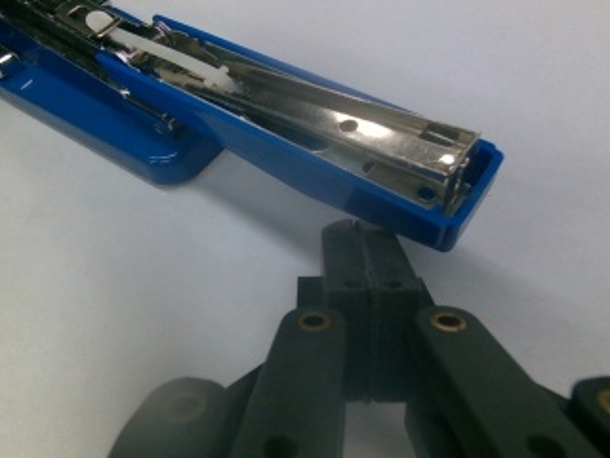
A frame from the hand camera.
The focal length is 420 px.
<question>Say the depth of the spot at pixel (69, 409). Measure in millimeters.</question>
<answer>Depth: 103 mm.</answer>
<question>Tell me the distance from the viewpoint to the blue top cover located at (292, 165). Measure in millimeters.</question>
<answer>100 mm, roughly.</answer>
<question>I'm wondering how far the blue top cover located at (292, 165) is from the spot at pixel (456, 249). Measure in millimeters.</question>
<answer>It's about 53 mm.</answer>
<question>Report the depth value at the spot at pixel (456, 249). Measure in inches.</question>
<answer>Close to 4.5 in.</answer>
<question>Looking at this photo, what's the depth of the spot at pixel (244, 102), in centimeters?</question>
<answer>10.5 cm.</answer>
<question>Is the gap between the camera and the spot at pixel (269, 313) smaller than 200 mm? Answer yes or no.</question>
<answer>yes</answer>
